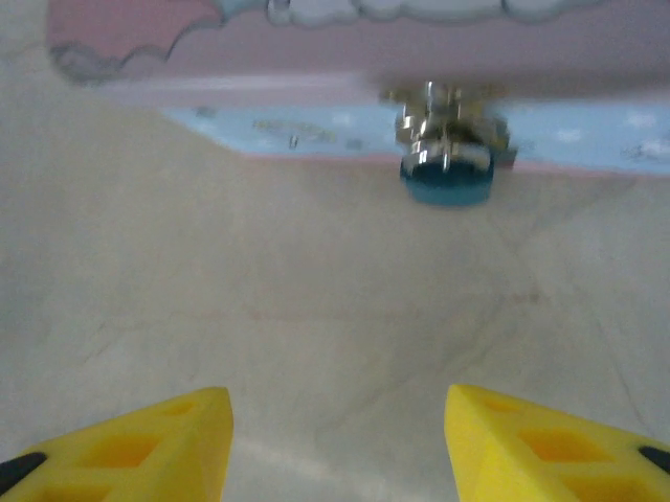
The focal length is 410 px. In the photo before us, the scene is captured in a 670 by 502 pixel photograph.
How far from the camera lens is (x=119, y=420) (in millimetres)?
74

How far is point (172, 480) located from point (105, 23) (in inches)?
3.53

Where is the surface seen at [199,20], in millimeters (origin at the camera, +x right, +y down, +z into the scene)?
(-25, -45, 78)

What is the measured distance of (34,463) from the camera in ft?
0.20

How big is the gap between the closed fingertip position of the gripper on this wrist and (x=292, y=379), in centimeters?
6.0

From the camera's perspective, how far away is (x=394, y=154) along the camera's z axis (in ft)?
0.45

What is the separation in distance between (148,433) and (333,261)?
8.7 centimetres

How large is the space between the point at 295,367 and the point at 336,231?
2.04 inches

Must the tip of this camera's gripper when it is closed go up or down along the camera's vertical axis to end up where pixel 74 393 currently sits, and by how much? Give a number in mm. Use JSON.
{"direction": "down", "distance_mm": 28}

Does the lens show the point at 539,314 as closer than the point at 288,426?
Yes

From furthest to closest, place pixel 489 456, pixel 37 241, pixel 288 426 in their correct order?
pixel 37 241
pixel 288 426
pixel 489 456

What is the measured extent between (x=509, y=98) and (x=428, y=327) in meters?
0.08

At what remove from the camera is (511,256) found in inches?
5.07

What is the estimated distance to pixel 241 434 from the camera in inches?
6.14

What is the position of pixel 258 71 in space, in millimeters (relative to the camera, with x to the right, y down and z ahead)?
(-13, -33, 74)

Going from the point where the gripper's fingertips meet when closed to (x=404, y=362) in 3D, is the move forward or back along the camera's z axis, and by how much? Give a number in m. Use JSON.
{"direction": "forward", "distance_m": 0.045}

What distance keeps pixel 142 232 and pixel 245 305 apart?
57 mm

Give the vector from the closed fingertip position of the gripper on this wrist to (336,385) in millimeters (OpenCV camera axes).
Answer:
(1, 12, 52)

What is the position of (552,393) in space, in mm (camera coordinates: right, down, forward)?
(67, 43, 124)

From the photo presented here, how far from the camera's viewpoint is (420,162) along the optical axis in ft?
0.32

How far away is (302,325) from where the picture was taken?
5.89 inches

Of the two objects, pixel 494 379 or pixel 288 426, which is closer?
pixel 494 379

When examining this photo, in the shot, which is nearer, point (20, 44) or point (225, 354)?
point (225, 354)

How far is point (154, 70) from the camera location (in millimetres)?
81

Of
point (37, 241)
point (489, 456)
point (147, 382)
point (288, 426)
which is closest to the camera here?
point (489, 456)

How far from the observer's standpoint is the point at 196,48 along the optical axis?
78 millimetres

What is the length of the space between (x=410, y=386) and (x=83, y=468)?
0.10m
